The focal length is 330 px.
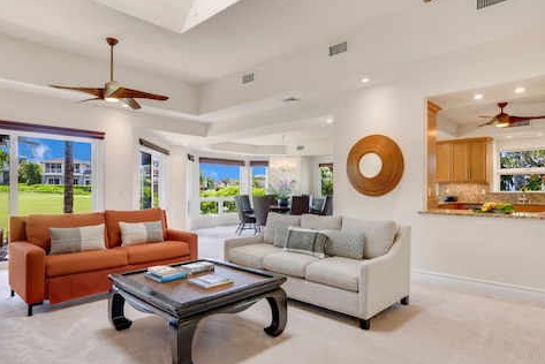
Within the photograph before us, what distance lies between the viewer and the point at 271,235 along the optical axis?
4245 mm

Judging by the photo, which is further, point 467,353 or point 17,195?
point 17,195

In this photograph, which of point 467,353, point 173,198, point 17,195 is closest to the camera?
point 467,353

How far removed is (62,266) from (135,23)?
290 centimetres

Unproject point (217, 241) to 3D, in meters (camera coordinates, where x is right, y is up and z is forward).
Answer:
(-1.26, -1.36, 7.50)

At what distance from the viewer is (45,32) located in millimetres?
4259

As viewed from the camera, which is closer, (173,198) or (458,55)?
(458,55)

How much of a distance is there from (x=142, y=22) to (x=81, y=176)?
10.1ft

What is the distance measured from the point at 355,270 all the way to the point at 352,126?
8.60ft

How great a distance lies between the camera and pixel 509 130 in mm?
6584

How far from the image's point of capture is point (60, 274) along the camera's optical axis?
327 cm

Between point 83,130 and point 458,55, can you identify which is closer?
point 458,55

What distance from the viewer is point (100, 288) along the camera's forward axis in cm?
353

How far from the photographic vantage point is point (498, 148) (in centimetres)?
727

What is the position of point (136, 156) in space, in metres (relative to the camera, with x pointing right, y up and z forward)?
(-2.59, 0.49, 6.28)

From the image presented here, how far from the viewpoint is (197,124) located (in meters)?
7.16

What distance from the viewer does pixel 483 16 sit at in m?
3.29

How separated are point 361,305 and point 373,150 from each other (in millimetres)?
2527

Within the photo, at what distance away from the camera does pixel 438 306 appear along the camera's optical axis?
3314mm

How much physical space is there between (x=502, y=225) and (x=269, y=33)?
11.8ft

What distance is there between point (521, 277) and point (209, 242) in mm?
5580

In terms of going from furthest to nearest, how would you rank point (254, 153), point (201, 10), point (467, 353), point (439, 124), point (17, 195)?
point (254, 153), point (439, 124), point (17, 195), point (201, 10), point (467, 353)

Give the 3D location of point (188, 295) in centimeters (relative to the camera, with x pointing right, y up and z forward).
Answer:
(-60, -81, 233)
